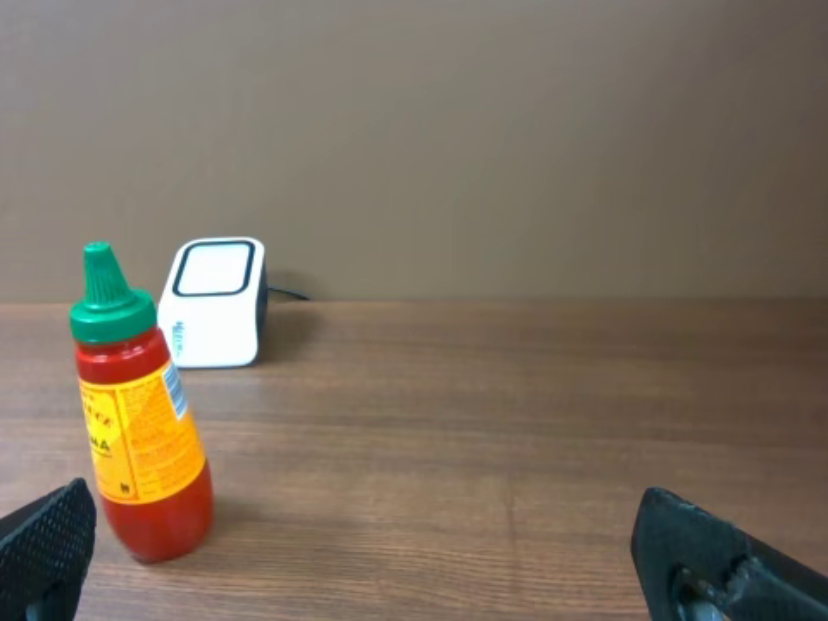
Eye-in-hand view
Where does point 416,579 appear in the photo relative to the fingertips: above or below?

below

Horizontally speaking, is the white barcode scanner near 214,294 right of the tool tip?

no

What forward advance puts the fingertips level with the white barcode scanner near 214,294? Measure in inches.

15.8

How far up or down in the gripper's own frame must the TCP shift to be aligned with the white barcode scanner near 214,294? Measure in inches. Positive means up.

-5.1

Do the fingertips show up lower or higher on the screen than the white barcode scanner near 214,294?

lower

